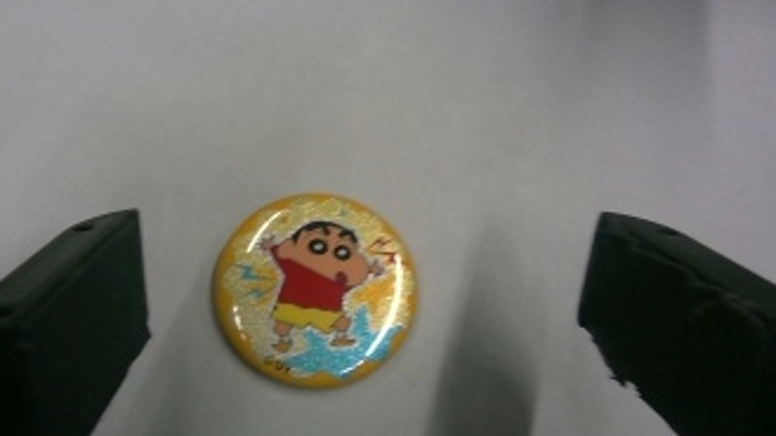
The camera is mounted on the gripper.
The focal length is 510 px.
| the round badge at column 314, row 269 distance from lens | 11.2 cm |
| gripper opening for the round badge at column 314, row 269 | 4.4 cm |
